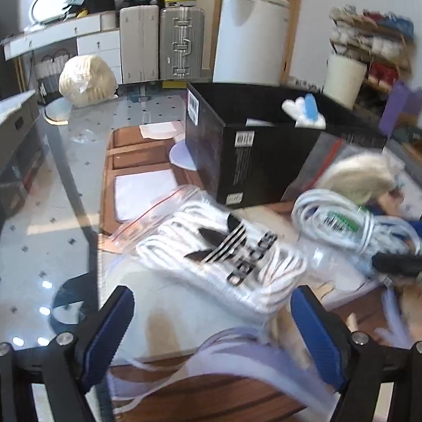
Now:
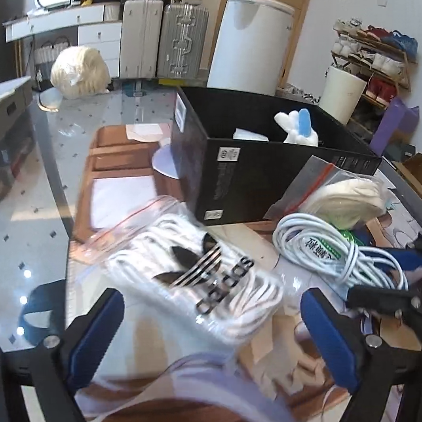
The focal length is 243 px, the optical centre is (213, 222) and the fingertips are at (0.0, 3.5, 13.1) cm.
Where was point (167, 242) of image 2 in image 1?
[193, 225]
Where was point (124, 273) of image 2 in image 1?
[155, 257]
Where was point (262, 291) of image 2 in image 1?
[288, 262]
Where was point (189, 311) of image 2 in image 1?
[221, 285]
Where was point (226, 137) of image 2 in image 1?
[241, 123]
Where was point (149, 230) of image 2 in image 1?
[175, 215]
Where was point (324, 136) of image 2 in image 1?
[331, 119]
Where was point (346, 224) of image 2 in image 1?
[360, 200]
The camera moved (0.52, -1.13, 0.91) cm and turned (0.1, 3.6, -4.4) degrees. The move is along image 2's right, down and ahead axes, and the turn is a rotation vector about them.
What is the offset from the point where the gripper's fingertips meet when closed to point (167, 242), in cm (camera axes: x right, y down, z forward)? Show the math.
Match in image 1: (193, 225)
Lens distortion: small
Corrected for the turn = (193, 225) rotated by (-0.1, -3.6, 4.4) degrees = (177, 223)
Disparity in y = 223 − 242 = -19 px
Pixels from centre = 223 − 222 = 1 px
Depth = (focal length × move down − pixels from centre × move ahead) ÷ disparity = (243 × (-1.13) − 1 × 0.91) ÷ (-19) = (-274.59 − 0.91) ÷ (-19) = -275.5 ÷ (-19) = 14.5 cm
Right of the camera = (x − centre x) × depth ÷ focal length = (167 − 213) × 14.5 ÷ 243 = -2.7 cm
Down from the camera = (y − centre y) × depth ÷ focal length = (242 − 222) × 14.5 ÷ 243 = 1.2 cm
Offset = (right, down, depth) − fingertips = (-2.7, 1.2, 14.5) − (0.0, 3.5, 13.1) = (-2.7, -2.3, 1.4) cm
Is that point where the fingertips would close? no
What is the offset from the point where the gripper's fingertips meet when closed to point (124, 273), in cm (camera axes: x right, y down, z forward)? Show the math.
Match in image 1: (155, 257)
Lens distortion: too large to triangulate
Depth ≈ 12.9 cm
Right of the camera ≈ -5.0 cm
Down from the camera ≈ 2.9 cm
Offset = (right, down, depth) − fingertips = (-5.0, 2.9, 12.9) − (0.0, 3.5, 13.1) = (-5.0, -0.6, -0.2) cm
Is that point where the fingertips would close? maybe
